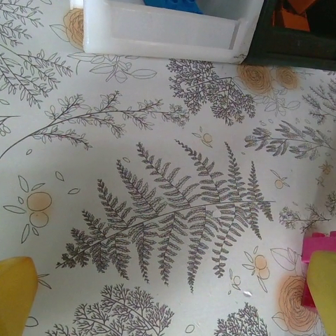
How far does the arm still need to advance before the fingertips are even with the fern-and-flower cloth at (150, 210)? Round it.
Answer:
3 in
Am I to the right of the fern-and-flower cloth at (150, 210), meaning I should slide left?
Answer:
Yep
